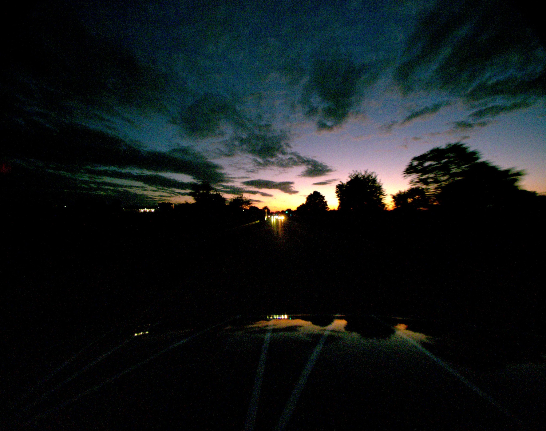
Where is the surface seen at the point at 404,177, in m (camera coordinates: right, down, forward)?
(19.31, -5.97, 28.45)

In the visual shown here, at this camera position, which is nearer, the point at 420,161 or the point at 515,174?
the point at 515,174

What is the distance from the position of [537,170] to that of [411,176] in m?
13.4

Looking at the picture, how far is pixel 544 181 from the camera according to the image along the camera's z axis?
13.9 metres

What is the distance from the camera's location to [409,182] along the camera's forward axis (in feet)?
95.5

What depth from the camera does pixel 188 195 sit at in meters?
53.2

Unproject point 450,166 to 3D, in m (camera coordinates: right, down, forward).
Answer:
(21.82, -6.33, 23.76)

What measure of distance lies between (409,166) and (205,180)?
47.2 metres

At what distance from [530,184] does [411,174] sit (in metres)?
15.2

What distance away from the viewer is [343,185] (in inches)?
2037

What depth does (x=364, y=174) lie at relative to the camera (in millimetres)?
43425

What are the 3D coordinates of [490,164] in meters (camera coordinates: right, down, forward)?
(23.77, -5.84, 21.04)

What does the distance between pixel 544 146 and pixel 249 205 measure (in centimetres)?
7074

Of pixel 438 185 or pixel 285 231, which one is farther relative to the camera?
pixel 438 185

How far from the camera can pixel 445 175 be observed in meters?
24.8

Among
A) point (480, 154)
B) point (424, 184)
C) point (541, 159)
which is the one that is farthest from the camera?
point (424, 184)

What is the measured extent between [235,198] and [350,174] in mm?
46112

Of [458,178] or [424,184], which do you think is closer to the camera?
[458,178]

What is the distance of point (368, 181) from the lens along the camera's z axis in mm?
43158

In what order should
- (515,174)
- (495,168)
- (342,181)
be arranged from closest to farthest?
(515,174) → (495,168) → (342,181)

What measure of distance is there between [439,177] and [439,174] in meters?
0.79

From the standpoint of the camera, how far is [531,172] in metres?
14.2

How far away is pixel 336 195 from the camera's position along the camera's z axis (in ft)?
169
